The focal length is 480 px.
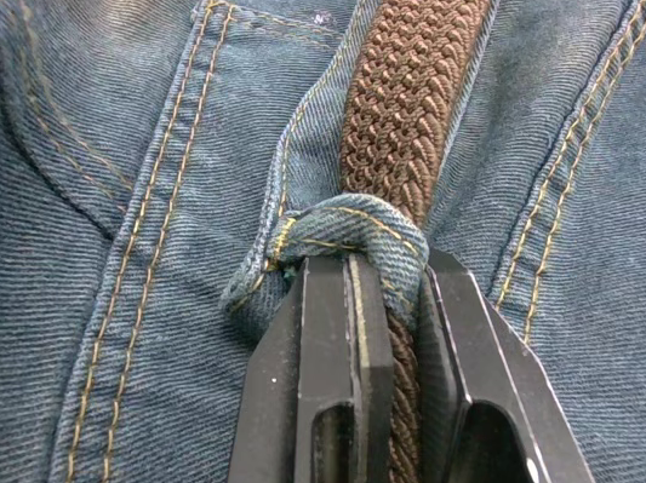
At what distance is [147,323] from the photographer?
3.41 inches

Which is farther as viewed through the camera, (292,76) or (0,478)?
(292,76)

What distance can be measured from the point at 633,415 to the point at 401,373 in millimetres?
46

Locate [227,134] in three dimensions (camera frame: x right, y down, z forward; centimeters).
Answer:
(-2.2, -2.4, 11.1)

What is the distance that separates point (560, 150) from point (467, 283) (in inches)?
2.05

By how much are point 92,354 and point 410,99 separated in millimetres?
75

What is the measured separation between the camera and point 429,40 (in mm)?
101

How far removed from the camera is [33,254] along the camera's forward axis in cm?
8.9

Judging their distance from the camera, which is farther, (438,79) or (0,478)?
(438,79)

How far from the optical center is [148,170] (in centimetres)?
10.1

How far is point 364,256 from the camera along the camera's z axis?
0.08m

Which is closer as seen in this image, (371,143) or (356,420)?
(356,420)

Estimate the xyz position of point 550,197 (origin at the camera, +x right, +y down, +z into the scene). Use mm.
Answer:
(48, -9, 99)

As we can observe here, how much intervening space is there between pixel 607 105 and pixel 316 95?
0.07m

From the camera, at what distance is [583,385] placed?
8.3cm

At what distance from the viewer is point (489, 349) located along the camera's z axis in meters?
0.06

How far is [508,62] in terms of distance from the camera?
125 millimetres

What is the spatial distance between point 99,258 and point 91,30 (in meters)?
0.07

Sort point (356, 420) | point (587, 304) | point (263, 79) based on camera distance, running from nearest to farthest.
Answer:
point (356, 420) < point (587, 304) < point (263, 79)

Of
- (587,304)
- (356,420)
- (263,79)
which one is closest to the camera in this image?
(356,420)

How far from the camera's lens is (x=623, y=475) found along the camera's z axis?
0.07m

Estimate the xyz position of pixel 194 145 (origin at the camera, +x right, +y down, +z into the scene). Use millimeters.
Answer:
(-28, -21, 107)
